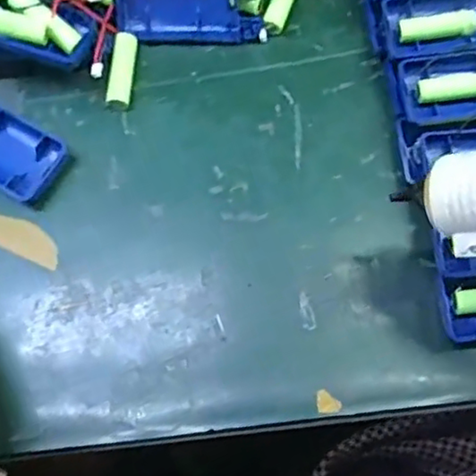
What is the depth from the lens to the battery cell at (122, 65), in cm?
41.6
